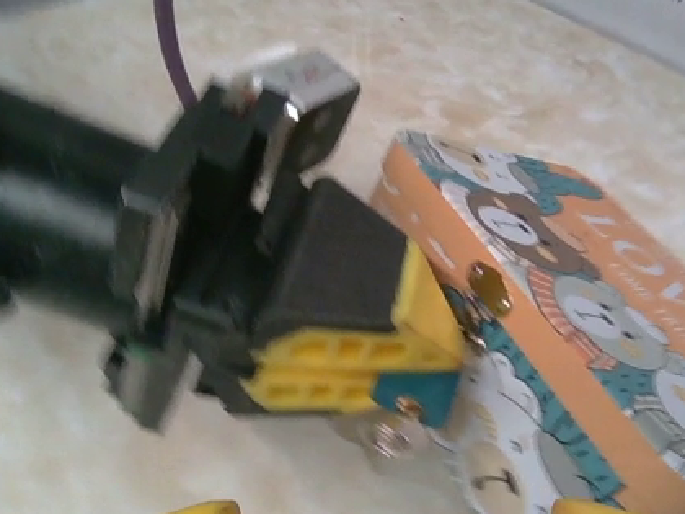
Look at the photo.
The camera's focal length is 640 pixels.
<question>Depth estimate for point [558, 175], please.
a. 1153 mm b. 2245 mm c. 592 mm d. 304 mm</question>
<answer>d</answer>
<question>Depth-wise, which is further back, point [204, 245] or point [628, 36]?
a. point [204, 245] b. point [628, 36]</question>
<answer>b</answer>
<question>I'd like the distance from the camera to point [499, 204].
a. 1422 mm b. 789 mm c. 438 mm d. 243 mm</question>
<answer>d</answer>
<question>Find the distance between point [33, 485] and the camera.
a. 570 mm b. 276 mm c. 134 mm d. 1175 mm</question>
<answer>b</answer>
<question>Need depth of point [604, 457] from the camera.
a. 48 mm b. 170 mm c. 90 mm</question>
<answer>b</answer>
